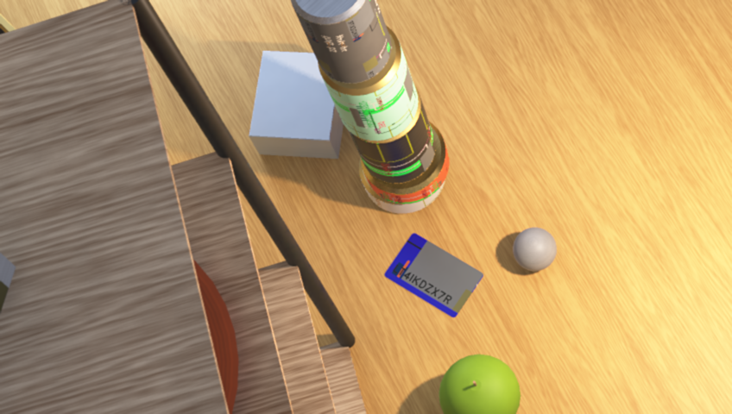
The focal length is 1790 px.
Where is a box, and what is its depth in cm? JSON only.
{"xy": [294, 109], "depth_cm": 181.5}
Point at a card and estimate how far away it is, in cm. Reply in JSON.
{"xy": [433, 275], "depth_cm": 177.7}
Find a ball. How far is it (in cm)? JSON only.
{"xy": [534, 248], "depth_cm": 172.6}
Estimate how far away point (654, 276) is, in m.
1.739
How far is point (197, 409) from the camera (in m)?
0.987
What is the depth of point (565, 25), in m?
1.851
